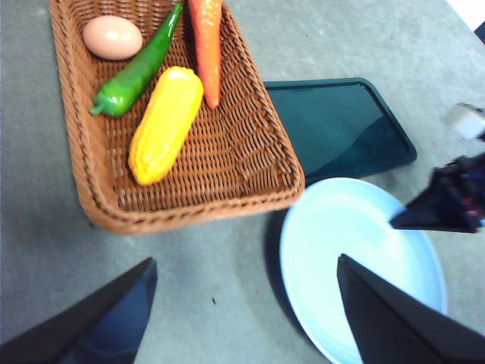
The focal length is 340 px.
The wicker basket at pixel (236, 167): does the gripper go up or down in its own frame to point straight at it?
down
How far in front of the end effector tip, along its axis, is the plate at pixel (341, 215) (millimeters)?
267mm
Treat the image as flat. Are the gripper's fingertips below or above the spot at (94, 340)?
above
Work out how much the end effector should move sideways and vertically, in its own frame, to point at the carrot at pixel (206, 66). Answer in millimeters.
left by 48mm / up by 58mm
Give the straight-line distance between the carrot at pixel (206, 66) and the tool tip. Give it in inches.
12.3in
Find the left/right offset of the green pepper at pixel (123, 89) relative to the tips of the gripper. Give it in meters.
left by 0.119m
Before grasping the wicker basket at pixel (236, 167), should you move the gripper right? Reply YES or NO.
NO
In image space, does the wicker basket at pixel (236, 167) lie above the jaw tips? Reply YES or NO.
YES
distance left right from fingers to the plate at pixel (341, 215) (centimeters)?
right by 11.0cm
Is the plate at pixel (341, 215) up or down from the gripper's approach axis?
down
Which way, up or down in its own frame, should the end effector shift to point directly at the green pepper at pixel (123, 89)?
up
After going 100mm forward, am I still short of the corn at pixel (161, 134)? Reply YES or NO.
YES
